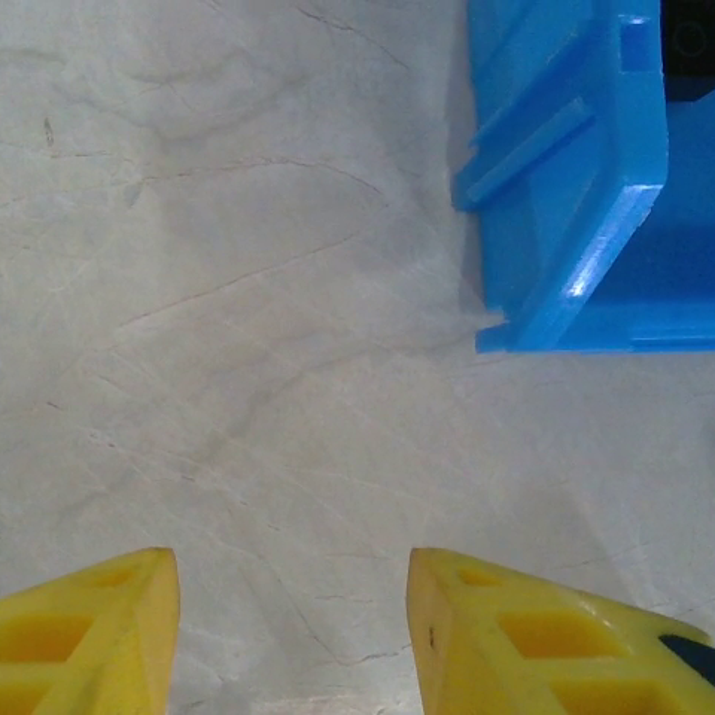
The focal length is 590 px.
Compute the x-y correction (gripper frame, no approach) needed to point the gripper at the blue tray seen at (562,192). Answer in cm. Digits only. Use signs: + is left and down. [-7.6, -4.3]
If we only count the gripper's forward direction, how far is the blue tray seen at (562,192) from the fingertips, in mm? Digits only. 98
